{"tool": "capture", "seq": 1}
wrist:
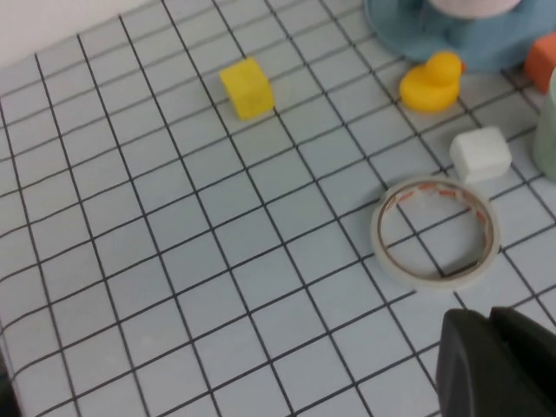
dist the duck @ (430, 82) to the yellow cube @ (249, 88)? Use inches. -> ~6.1 in.
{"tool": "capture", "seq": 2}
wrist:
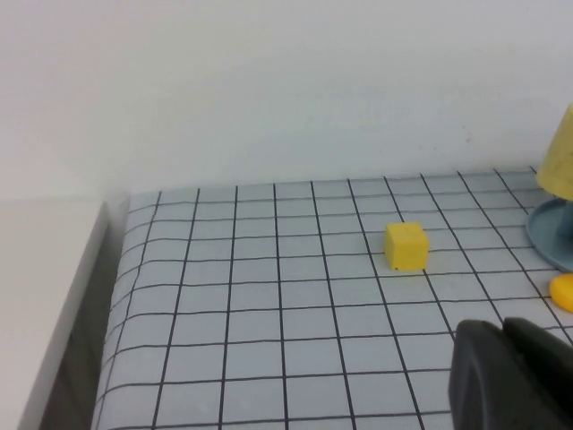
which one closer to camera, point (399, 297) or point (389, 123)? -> Point (399, 297).
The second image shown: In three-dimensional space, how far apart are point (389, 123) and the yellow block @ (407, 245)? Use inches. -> ~7.7 in.
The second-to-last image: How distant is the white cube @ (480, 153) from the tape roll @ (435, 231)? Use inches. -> ~2.7 in.
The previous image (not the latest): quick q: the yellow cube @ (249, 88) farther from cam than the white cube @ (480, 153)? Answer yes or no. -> Yes.
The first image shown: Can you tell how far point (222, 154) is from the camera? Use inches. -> ~18.5 in.
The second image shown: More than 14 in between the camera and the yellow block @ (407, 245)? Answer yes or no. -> Yes.
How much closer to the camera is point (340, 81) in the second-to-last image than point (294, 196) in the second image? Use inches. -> 6.0 in.
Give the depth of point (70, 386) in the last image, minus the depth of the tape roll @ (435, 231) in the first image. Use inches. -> 8.9 in.
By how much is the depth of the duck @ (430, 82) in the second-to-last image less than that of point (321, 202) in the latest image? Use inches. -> 7.3 in.
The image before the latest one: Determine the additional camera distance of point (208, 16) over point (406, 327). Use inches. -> ~7.1 in.
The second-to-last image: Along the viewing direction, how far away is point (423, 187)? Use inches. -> ~16.7 in.
